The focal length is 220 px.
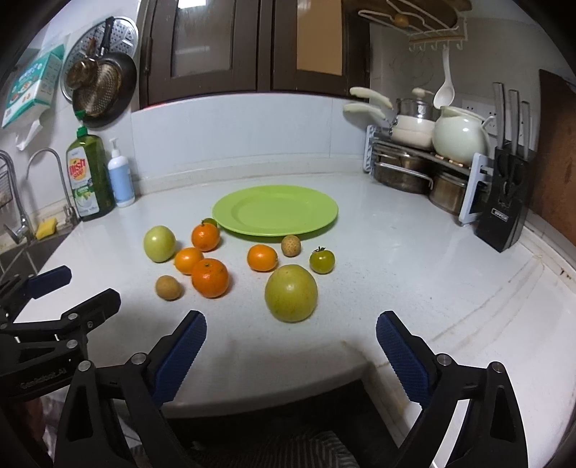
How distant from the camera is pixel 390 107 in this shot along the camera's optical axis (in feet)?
1.631

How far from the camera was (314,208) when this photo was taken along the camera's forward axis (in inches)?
15.61

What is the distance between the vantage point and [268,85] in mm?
533

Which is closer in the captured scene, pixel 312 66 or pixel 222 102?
pixel 222 102

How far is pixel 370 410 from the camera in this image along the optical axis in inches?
6.47

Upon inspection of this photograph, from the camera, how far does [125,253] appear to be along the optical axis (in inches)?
11.14

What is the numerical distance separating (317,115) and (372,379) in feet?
2.127

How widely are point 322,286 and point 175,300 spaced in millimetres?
163

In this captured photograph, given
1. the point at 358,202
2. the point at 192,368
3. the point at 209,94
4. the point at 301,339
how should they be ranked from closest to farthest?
the point at 192,368 → the point at 301,339 → the point at 358,202 → the point at 209,94

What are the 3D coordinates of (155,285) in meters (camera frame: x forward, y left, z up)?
(0.205, 0.146, -0.041)

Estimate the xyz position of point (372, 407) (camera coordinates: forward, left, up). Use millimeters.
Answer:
(162, -78, -154)

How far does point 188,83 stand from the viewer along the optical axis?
458 mm

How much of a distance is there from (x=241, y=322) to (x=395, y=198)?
1.539 feet

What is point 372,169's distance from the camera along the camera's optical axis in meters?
0.671

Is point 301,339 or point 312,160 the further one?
point 312,160

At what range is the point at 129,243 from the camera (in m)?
0.307

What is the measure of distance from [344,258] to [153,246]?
0.253 m

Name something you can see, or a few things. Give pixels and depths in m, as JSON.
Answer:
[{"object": "big yellow-green fruit", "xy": [291, 298], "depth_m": 0.177}]
